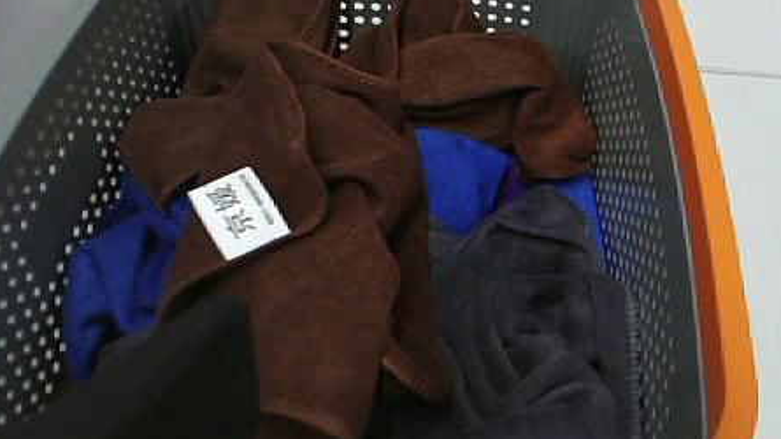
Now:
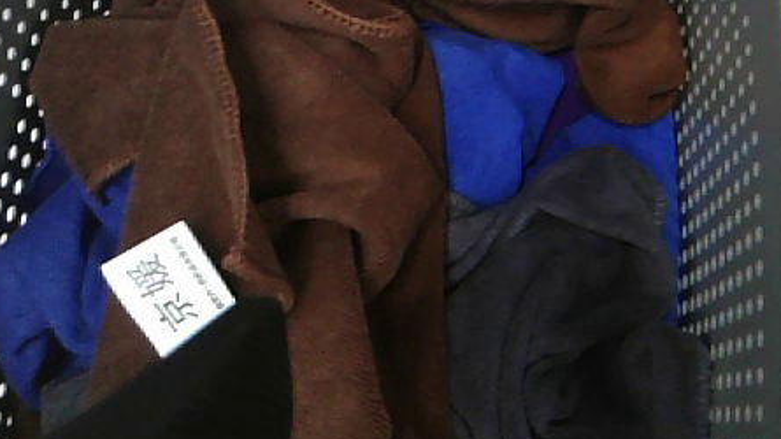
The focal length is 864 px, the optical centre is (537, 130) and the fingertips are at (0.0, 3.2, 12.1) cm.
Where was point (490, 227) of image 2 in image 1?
[459, 240]
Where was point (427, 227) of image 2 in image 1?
[415, 212]
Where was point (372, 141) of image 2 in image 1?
[380, 138]
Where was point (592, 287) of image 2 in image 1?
[541, 266]
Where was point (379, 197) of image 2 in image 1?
[385, 163]
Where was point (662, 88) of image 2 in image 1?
[579, 151]
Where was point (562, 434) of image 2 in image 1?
[525, 337]
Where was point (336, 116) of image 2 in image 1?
[353, 124]
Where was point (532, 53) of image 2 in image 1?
[484, 146]
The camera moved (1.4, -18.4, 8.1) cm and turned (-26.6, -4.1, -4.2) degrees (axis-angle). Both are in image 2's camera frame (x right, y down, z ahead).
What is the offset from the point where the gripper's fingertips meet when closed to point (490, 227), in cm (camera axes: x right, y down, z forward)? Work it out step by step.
Same point in image 1: (459, 240)
Lens distortion: small
Without the rotation = (459, 240) rotated by (26.6, 4.1, 4.2) degrees = (527, -177)
Parallax in y = -177 - 227 = -404 px
Pixels from centre = -177 - 130 = -307 px
Depth = (focal length * move down - pixels from centre * move ahead) / parallax = (864 * (-18.4) - (-307) * 8.1) / (-404) = (-15897.6 - (-2486.7)) / (-404) = -13410.9 / (-404) = 33.2 cm
Right of the camera = (x - centre x) * depth / focal length = (490 - 537) * 33.2 / 864 = -1.8 cm
Down from the camera = (y - centre y) * depth / focal length = (227 - 130) * 33.2 / 864 = 3.7 cm
From the fingertips = (right, down, depth) - fingertips = (-1.8, 3.7, 33.2) - (0.0, 3.2, 12.1) = (-1.8, 0.5, 21.1) cm
Between the fingers? no
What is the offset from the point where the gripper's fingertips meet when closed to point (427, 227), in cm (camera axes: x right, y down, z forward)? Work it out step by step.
Same point in image 1: (415, 212)
Lens distortion: small
Without the rotation = (415, 212) rotated by (26.6, 4.1, 4.2) degrees = (482, -211)
Parallax in y = -211 - 227 = -438 px
Pixels from centre = -211 - 130 = -341 px
Depth = (focal length * move down - pixels from centre * move ahead) / parallax = (864 * (-18.4) - (-341) * 8.1) / (-438) = (-15897.6 - (-2762.1)) / (-438) = -13135.5 / (-438) = 30.0 cm
Right of the camera = (x - centre x) * depth / focal length = (427 - 537) * 30.0 / 864 = -3.8 cm
Down from the camera = (y - centre y) * depth / focal length = (227 - 130) * 30.0 / 864 = 3.4 cm
From the fingertips = (right, down, depth) - fingertips = (-3.8, 3.4, 30.0) - (0.0, 3.2, 12.1) = (-3.8, 0.2, 17.9) cm
Between the fingers? no
